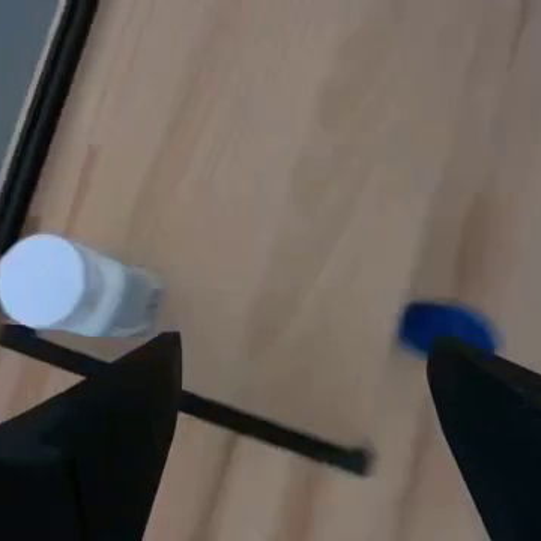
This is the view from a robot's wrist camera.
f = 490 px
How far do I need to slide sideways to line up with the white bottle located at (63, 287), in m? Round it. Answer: left 0.09 m
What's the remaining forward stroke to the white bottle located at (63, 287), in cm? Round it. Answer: 9 cm
